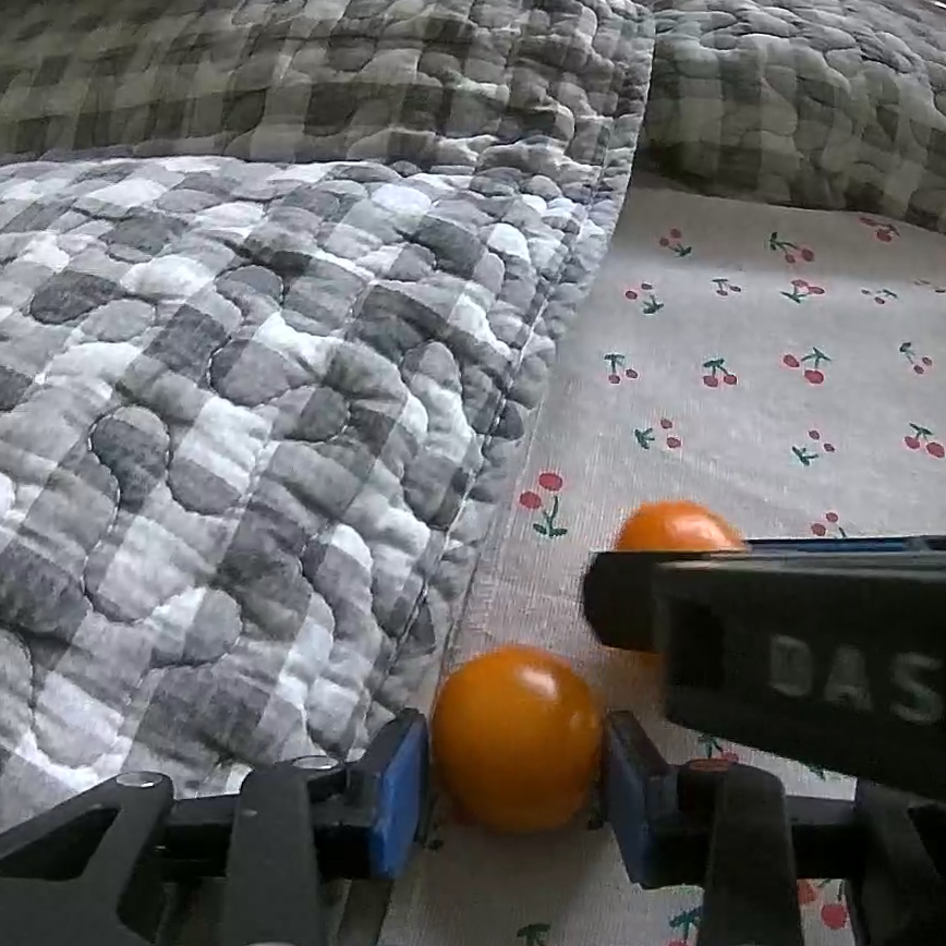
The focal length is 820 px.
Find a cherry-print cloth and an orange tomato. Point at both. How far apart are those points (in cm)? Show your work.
Cherry-print cloth: at (781, 368), depth: about 23.5 cm
Orange tomato: at (514, 718), depth: about 13.9 cm
Difference in the image plane: about 11.7 cm
Depth difference = 23.5 - 13.9 = 9.6 cm
Distance = sqrt(difference in the image plane^2 + depth difference^2) = sqrt(11.7^2 + 9.6^2) = 15.1 cm
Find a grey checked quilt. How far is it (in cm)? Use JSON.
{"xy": [79, 468], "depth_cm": 12.8}
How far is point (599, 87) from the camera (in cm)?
24.3
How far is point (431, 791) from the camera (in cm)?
15.1
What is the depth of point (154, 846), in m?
0.082
